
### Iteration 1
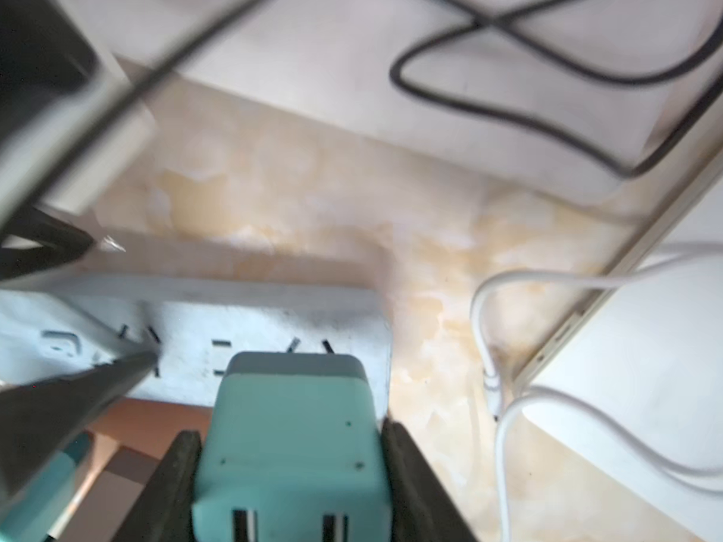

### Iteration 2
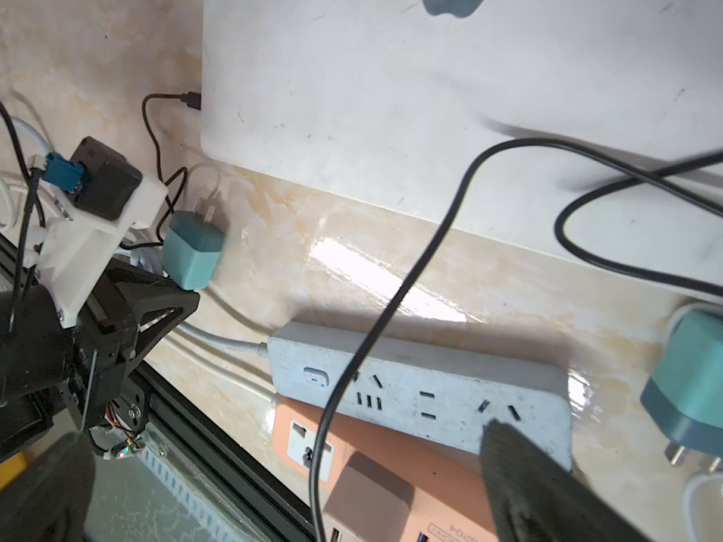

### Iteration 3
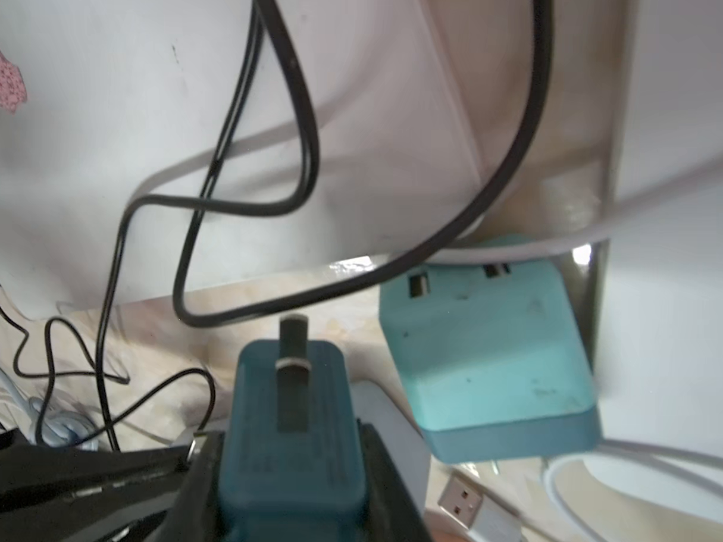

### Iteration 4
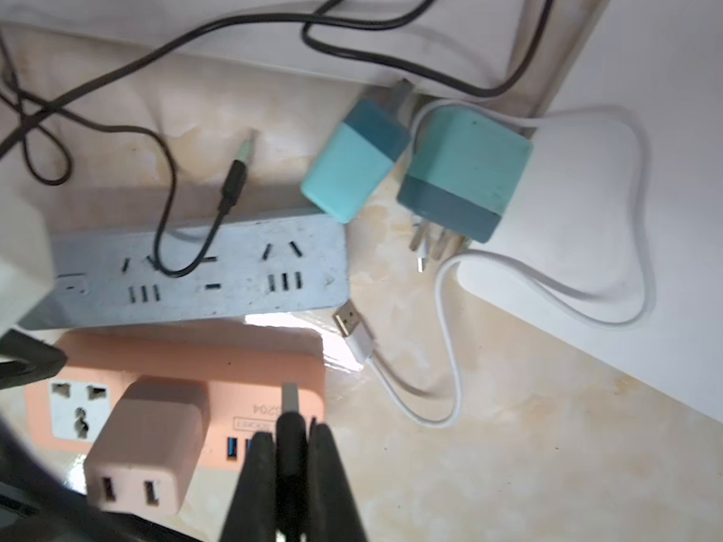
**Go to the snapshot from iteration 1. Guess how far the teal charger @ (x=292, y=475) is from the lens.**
Roughly 3.2 inches.

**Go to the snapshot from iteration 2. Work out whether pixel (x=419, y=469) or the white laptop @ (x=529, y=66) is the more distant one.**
Pixel (x=419, y=469).

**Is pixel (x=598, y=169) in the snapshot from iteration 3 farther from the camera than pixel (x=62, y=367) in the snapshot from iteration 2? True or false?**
False.

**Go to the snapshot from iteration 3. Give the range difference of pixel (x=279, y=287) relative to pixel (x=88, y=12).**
Roughly 2.2 inches.

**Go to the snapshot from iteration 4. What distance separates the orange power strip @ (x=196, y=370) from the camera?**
Roughly 7.8 inches.

